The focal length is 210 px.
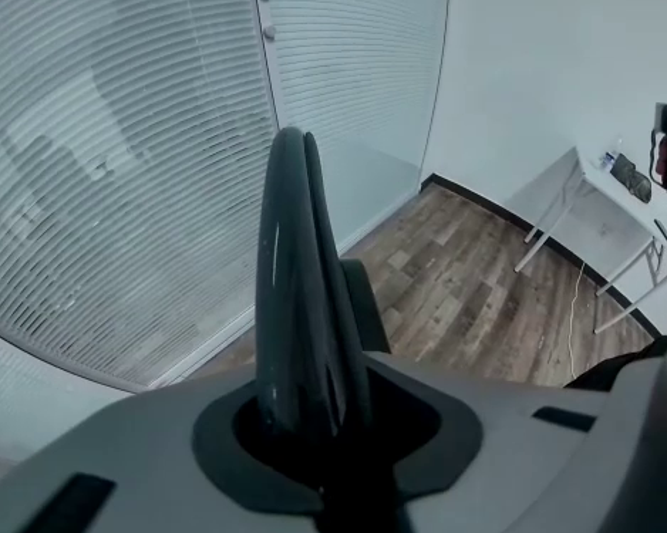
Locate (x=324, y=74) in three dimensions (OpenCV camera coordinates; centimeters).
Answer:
(-2.7, -63.3, 55.4)

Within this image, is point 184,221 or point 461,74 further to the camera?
point 461,74

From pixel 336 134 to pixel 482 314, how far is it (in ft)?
3.96

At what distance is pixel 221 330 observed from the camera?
0.99m

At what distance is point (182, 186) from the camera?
0.51 m

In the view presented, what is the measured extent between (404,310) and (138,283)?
1.17m

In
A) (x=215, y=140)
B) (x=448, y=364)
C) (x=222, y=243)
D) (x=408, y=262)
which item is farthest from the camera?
(x=408, y=262)

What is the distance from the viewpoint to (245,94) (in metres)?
0.46

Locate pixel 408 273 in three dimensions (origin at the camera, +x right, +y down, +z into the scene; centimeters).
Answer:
(44.9, 4.6, 124.4)

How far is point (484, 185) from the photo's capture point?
4.791 ft

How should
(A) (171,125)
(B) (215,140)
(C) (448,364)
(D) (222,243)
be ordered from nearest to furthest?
(A) (171,125) < (B) (215,140) < (D) (222,243) < (C) (448,364)

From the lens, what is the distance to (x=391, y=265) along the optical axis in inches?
50.45

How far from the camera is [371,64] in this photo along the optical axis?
0.63 metres

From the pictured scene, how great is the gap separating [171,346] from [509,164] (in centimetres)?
231.1

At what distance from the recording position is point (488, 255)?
132.6cm

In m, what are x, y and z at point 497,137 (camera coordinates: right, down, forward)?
(1.139, -0.874, 1.120)

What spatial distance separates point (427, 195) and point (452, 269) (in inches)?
30.09

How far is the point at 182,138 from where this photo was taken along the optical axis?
1.417ft

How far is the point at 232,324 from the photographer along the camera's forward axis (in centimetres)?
102.0

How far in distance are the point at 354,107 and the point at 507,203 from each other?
1.50m

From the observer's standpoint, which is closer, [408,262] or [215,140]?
[215,140]

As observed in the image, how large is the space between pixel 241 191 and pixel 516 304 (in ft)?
5.24

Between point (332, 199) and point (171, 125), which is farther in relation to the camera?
point (332, 199)
